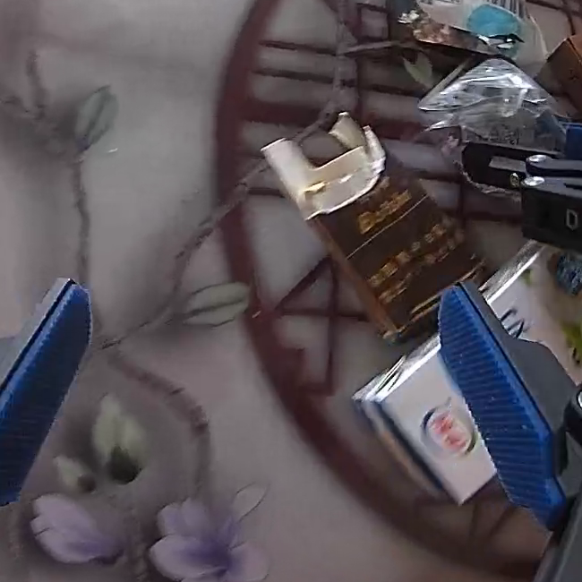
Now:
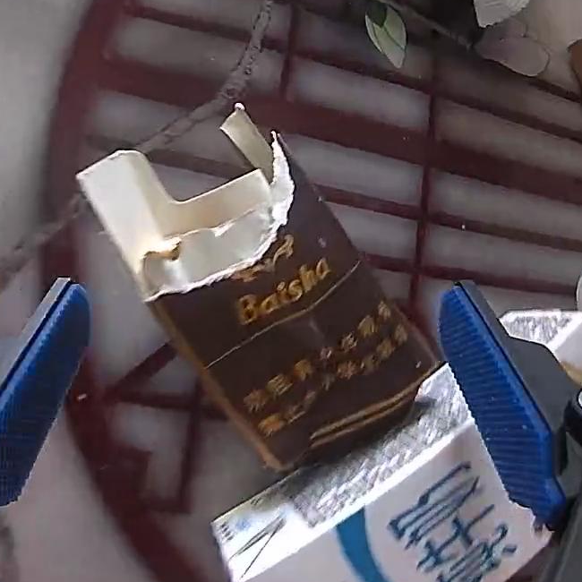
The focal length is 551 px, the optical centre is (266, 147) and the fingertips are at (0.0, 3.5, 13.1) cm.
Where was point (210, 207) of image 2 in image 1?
[336, 168]
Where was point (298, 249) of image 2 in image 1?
[391, 183]
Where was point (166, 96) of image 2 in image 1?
[288, 121]
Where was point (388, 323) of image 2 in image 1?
[450, 229]
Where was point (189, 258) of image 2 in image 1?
[329, 195]
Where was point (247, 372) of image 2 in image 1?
[370, 262]
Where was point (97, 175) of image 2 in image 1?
[269, 155]
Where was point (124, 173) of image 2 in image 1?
[285, 151]
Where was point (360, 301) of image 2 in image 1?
[432, 216]
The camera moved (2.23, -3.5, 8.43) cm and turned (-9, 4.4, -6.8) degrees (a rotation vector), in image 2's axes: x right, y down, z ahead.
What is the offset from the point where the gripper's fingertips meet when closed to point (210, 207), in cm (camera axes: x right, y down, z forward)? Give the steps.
In image 1: (336, 168)
Lens distortion: small
Without the rotation = (336, 168) rotated by (9, -4.4, 6.8) degrees = (296, 87)
Parallax in y = 87 - 207 = -120 px
Pixels from centre = 87 - 147 = -60 px
Depth = (focal length * move down - pixels from centre * move ahead) / parallax = (551 * (-3.5) - (-60) * 8.43) / (-120) = (-1928.5 - (-505.8)) / (-120) = -1422.7 / (-120) = 11.9 cm
Right of the camera = (x - centre x) * depth / focal length = (210 - 266) * 11.9 / 551 = -1.2 cm
Down from the camera = (y - centre y) * depth / focal length = (207 - 147) * 11.9 / 551 = 1.3 cm
From the fingertips = (right, down, depth) - fingertips = (-1.2, 1.3, 11.9) - (0.0, 3.5, 13.1) = (-1.2, -2.2, -1.2) cm
If I closed now, would that point be between the fingertips? no
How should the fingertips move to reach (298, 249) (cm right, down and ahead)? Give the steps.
In image 1: (391, 183)
Lens distortion: small
Without the rotation = (391, 183) rotated by (9, -4.4, 6.8) degrees = (347, 108)
Parallax in y = 108 - 249 = -141 px
Pixels from centre = 108 - 147 = -39 px
Depth = (focal length * move down - pixels from centre * move ahead) / parallax = (551 * (-3.5) - (-39) * 8.43) / (-141) = (-1928.5 - (-328.77)) / (-141) = -1599.73 / (-141) = 11.3 cm
Right of the camera = (x - centre x) * depth / focal length = (298 - 266) * 11.3 / 551 = 0.7 cm
Down from the camera = (y - centre y) * depth / focal length = (249 - 147) * 11.3 / 551 = 2.1 cm
From the fingertips = (right, down, depth) - fingertips = (0.7, 2.1, 11.3) - (0.0, 3.5, 13.1) = (0.7, -1.4, -1.8) cm
If I closed now, would that point be between the fingertips? maybe
